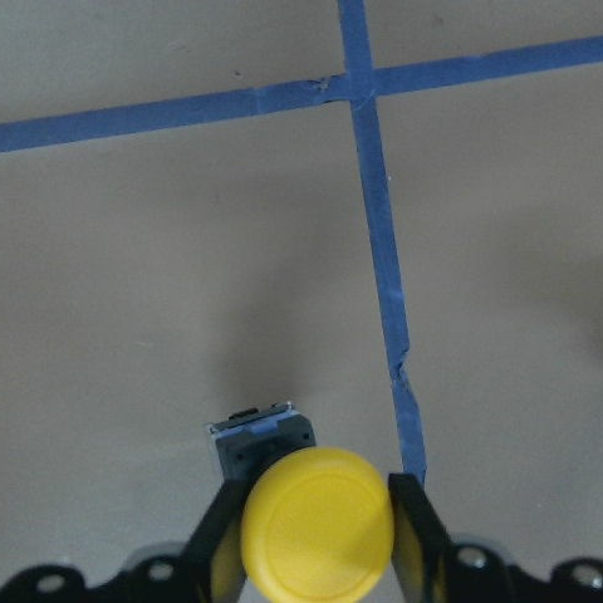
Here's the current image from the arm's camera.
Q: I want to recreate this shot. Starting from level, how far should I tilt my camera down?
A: around 80 degrees
